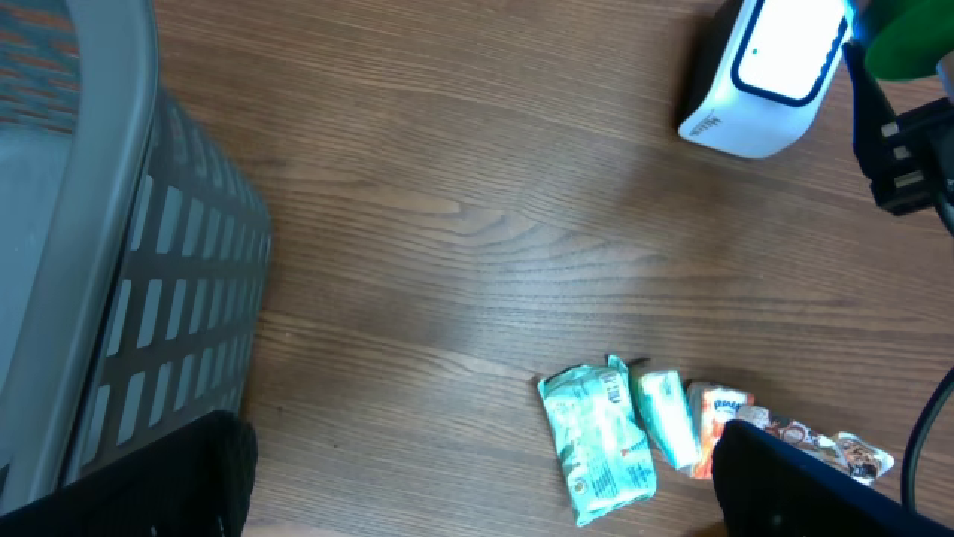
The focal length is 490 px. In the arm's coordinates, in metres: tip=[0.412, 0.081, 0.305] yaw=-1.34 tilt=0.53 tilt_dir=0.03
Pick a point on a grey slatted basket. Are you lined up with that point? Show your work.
Grey slatted basket: at (94, 313)
Spot straight below the gripper: (434, 331)
Gap right in the image ≈ -0.096 m
Gap up in the image ≈ 0.023 m
Image right, in the arm's axes = (cos(yaw), sin(yaw)) = (cos(-1.34), sin(-1.34)) = (0.229, -0.973)
Image up, in the arm's axes = (-sin(yaw), cos(yaw)) = (0.973, 0.229)
Move = gap right × image right + gap up × image up = -0.096 × (0.229, -0.973) + 0.023 × (0.973, 0.229) = (0.000, 0.099) m
Goal = tip + move = (0.412, 0.081) + (0.000, 0.099) = (0.412, 0.180) m
Distance to move = √(0.000² + 0.099²) = 0.099 m
Lined up (within 0.02 m)? 0.099 ≥ 0.02, so no
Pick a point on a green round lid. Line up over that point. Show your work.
Green round lid: at (902, 27)
Spot straight below the gripper: (434, 331)
Gap right in the image ≈ 0.234 m
Gap up in the image ≈ 0.172 m
Image right, in the arm's axes = (cos(yaw), sin(yaw)) = (cos(-1.34), sin(-1.34)) = (0.229, -0.973)
Image up, in the arm's axes = (-sin(yaw), cos(yaw)) = (0.973, 0.229)
Move = gap right × image right + gap up × image up = 0.234 × (0.229, -0.973) + 0.172 × (0.973, 0.229) = (0.221, -0.188) m
Goal = tip + move = (0.412, 0.081) + (0.221, -0.188) = (0.633, -0.107) m
Distance to move = √(0.221² + (-0.188)²) = 0.290 m
Lined up to begin with (within 0.02 m)? 0.290 ≥ 0.02, so no
